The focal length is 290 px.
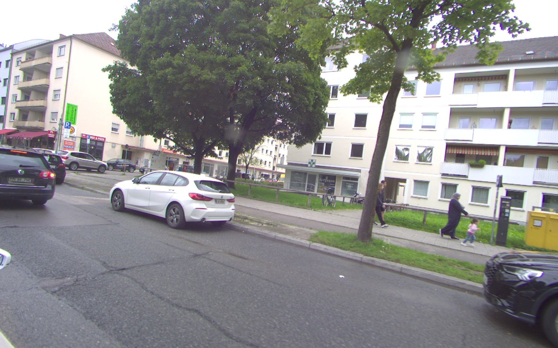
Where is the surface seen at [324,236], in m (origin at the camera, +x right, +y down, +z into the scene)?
(1.23, 1.49, 8.05)

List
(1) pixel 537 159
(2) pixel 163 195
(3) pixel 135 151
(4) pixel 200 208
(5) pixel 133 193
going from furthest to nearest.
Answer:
1. (3) pixel 135 151
2. (1) pixel 537 159
3. (5) pixel 133 193
4. (2) pixel 163 195
5. (4) pixel 200 208

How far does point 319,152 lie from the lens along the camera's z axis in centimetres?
3474

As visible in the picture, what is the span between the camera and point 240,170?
64.2m

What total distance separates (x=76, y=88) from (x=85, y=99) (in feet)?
5.18

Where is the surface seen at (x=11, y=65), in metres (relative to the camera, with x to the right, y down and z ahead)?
(-41.81, -17.43, 44.68)

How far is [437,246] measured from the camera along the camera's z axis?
879 cm

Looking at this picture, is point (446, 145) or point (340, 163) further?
point (340, 163)

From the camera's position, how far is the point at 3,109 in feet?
150

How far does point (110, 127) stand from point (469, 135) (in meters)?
42.7

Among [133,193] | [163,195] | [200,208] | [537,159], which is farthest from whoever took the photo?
[537,159]

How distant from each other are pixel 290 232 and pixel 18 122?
51.0m

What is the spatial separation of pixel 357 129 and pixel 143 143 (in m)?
32.0

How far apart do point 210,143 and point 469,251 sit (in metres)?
23.6

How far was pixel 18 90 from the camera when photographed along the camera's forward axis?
42802 millimetres

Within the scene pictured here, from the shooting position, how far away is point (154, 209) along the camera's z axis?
7.88 meters

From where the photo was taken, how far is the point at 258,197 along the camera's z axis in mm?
16540

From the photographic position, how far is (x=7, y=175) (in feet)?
20.2

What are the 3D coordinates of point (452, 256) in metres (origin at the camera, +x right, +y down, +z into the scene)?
(4.66, 1.95, 7.75)

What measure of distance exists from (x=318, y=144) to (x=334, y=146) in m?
5.19

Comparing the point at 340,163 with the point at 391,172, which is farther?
the point at 340,163

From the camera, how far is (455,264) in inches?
277
